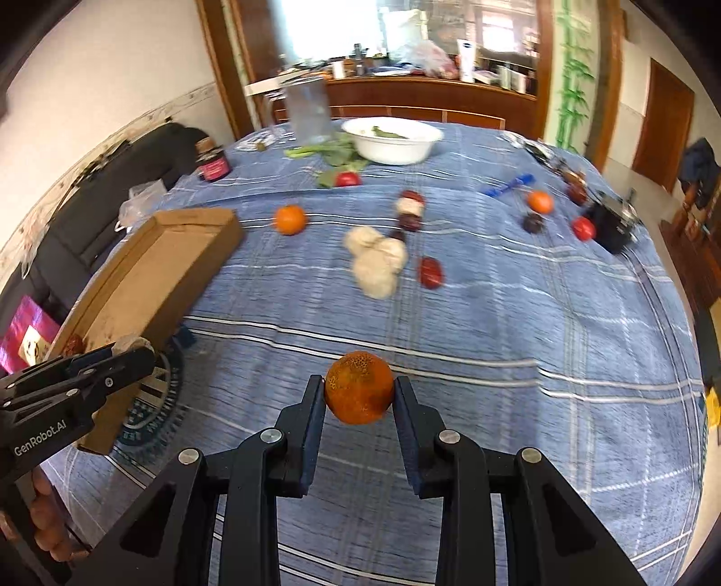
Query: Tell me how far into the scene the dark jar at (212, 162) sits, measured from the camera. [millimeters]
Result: 418 mm.
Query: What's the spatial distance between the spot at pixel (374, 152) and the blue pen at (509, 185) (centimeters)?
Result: 20.0 cm.
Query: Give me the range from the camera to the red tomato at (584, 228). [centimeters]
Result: 23.4 cm.
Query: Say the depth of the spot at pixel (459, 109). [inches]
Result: 27.0 in.
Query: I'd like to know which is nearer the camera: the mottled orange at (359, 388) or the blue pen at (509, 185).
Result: The mottled orange.
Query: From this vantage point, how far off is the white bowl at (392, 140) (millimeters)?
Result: 317 mm.
